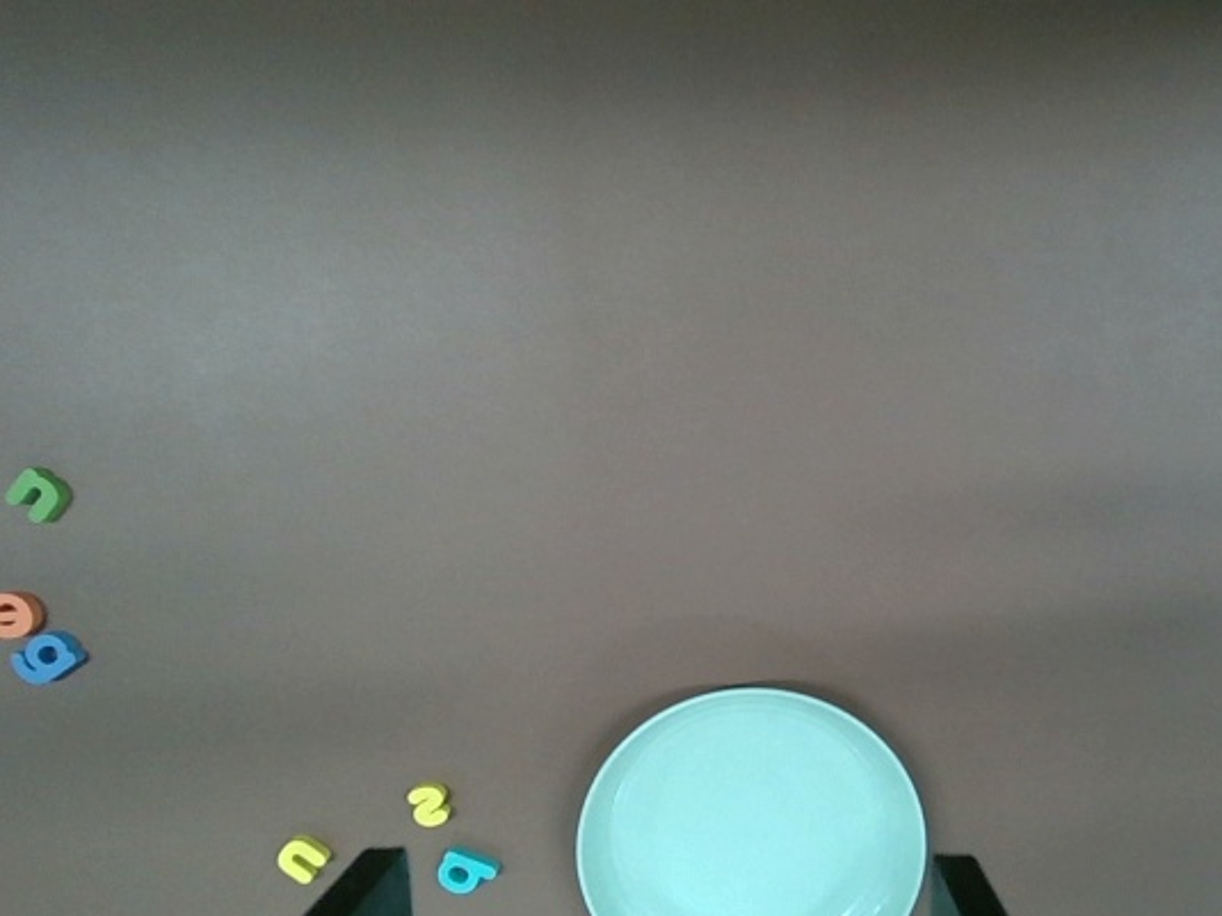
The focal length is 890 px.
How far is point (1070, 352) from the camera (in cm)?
47.5
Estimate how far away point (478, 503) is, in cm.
48.5
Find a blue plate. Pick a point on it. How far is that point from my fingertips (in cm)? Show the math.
Where the fingertips would meet: at (678, 873), depth ≈ 16.4 cm
Blue plate: at (754, 857), depth ≈ 52.1 cm
Forward = object depth - fingertip depth = 52.1 - 16.4 = 35.7 cm
Right of the fingertips ≈ 2.2 cm
Down from the fingertips ≈ 12.1 cm
Straight-line distance = √(forward² + right² + down²) = √(35.7² + 2.2² + 12.1²) = 37.8 cm
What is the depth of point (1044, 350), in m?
0.47
